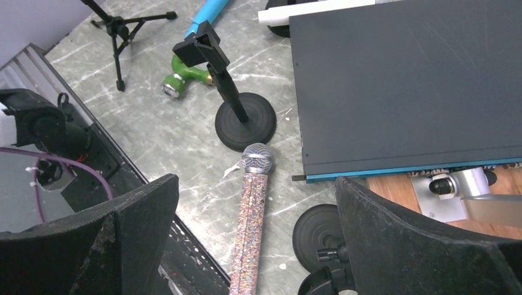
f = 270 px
The glitter microphone at (256, 153) has a depth from the camera of 41.7 cm.
